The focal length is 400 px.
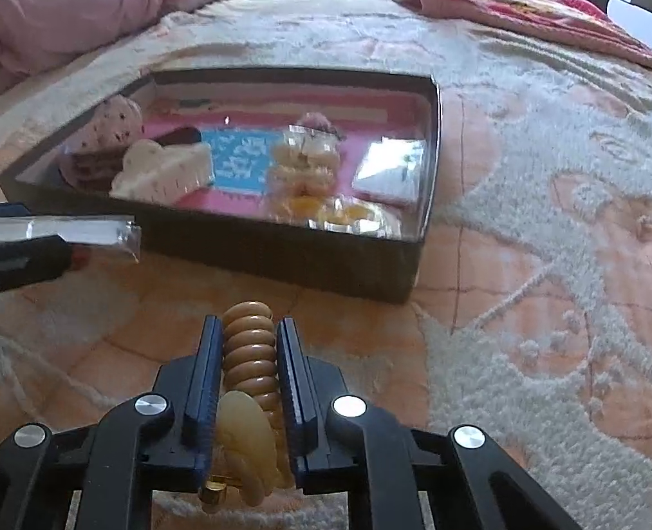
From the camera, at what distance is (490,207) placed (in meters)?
0.239

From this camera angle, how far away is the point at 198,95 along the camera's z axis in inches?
14.58

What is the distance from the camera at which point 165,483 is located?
63 mm

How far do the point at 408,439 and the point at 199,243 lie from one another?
0.147 metres

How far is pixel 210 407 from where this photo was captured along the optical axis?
79 mm

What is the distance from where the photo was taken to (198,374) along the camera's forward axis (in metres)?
0.087

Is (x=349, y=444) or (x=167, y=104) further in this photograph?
(x=167, y=104)

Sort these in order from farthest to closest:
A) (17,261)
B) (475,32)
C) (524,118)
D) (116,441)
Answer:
(475,32) > (524,118) > (17,261) > (116,441)

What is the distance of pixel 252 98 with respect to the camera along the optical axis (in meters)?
0.358

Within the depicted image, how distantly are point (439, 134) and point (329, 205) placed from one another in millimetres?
84

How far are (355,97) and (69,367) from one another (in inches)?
12.12

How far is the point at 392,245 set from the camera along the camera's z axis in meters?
0.160

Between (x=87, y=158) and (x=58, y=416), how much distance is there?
176 millimetres

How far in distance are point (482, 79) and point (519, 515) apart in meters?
0.467

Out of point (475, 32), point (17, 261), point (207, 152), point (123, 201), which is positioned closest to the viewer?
point (17, 261)

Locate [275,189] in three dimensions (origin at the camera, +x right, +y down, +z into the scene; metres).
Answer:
(-0.028, -0.043, 0.224)

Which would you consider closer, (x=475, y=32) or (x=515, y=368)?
(x=515, y=368)

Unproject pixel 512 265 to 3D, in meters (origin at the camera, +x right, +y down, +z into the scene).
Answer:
(0.103, 0.002, 0.201)

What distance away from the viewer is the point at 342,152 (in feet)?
0.918

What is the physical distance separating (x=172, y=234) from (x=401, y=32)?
531 millimetres

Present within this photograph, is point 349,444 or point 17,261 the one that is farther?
point 17,261

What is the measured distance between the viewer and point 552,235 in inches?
8.53

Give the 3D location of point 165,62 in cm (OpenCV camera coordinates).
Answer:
(-23.4, -30.6, 50.5)
